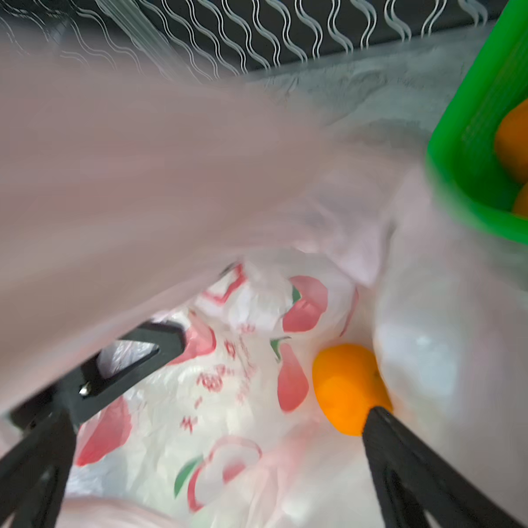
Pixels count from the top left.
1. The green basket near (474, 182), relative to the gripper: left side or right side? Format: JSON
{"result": "right"}
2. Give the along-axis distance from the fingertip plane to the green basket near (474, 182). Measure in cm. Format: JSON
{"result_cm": 20.9}
